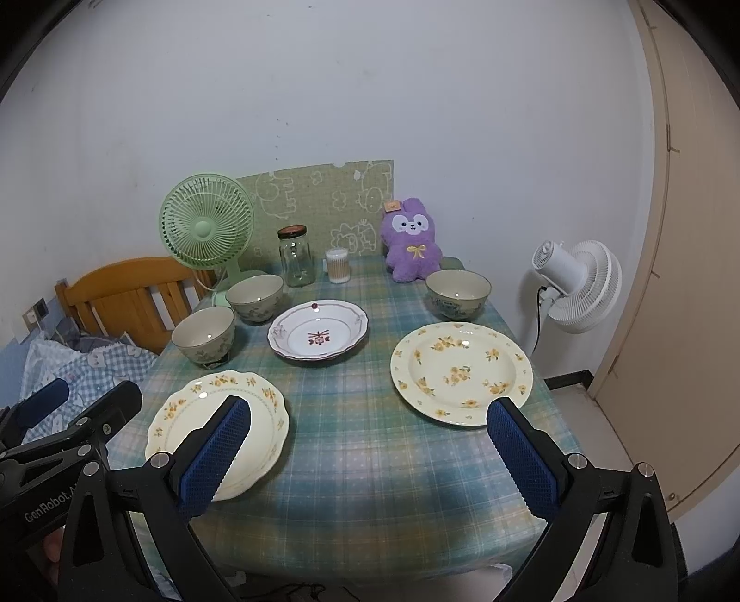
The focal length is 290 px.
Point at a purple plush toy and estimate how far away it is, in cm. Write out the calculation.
Position in the image: (407, 230)
Edges: (387, 246), (434, 233)
Size in pixels = sqrt((434 - 387)^2 + (246 - 233)^2) = 49 px
Physical size ≈ 11.9 cm
Distance from the camera = focal length * physical size / size in pixels = 290 * 11.9 / 49 = 70.4 cm
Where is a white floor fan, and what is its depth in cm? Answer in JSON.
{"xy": [584, 277], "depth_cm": 60.9}
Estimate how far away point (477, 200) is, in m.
0.704
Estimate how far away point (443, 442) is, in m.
0.313
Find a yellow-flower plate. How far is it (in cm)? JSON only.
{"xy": [448, 368], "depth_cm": 41.1}
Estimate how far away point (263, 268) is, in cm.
77.9
